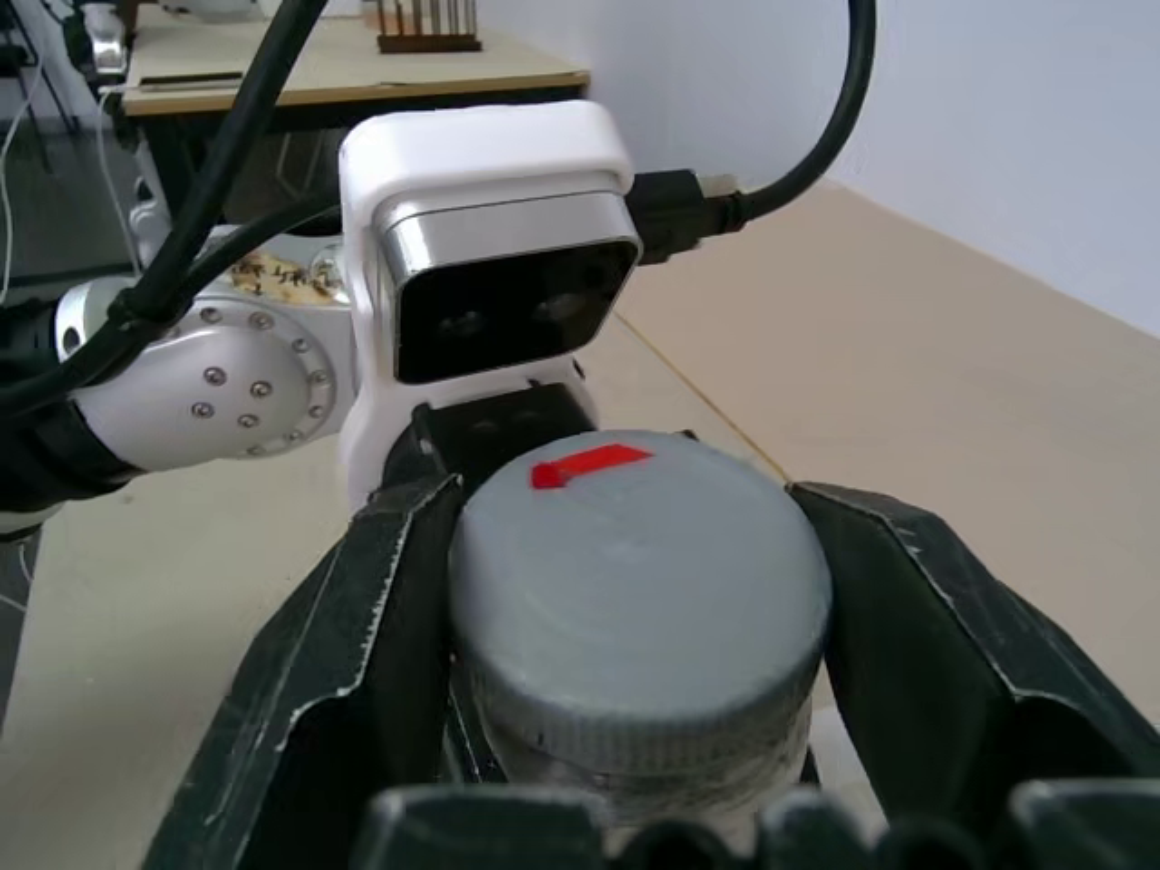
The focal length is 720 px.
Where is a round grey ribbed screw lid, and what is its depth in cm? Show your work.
Pixel: (635, 589)
Opposite edges: (452, 602), (829, 602)
Size in pixels = 829 − 452 = 377 px
True size ≈ 4.3 cm
Depth = focal length × true size / size in pixels = 720 × 4.3 / 377 = 8.2 cm
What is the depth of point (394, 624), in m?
0.064
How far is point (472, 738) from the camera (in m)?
0.086
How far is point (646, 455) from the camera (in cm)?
10.2
